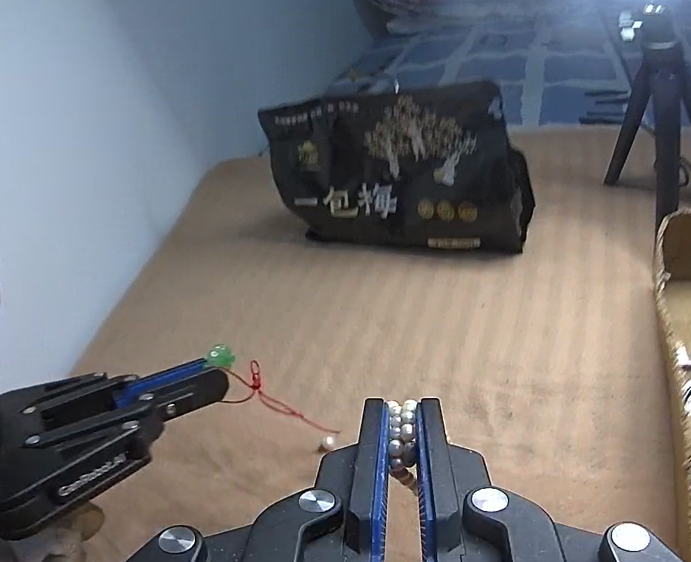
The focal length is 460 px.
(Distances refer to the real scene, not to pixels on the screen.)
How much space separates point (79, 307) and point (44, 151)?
19.9 centimetres

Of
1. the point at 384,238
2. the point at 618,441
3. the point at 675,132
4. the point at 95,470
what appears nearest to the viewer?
the point at 95,470

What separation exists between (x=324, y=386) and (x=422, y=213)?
0.536 ft

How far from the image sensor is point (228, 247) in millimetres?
534

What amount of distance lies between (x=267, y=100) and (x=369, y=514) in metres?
0.815

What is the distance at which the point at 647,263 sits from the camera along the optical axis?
0.984ft

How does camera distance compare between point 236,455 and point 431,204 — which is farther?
point 431,204

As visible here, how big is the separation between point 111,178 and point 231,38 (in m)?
0.331

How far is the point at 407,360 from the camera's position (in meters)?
0.327

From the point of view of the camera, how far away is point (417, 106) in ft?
1.056

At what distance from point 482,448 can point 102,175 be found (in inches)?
21.46

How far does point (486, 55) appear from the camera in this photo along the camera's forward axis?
0.743m

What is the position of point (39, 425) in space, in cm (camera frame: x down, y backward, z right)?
(6.8, -17.9, -15.4)

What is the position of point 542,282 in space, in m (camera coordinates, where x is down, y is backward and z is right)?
(0.001, -0.328, 0.151)

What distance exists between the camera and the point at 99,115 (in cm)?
51.0

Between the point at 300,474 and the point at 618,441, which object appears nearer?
the point at 618,441

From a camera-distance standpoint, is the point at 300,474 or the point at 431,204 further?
the point at 431,204

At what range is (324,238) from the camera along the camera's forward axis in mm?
475

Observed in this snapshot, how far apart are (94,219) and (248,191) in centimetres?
21.7

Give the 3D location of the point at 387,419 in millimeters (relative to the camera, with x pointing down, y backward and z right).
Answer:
(35, -112, 10)

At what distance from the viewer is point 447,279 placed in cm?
37.0

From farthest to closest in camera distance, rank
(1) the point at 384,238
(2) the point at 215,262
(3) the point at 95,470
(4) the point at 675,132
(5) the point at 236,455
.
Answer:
(2) the point at 215,262 > (1) the point at 384,238 > (5) the point at 236,455 > (4) the point at 675,132 > (3) the point at 95,470

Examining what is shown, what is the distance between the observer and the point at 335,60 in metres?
0.947
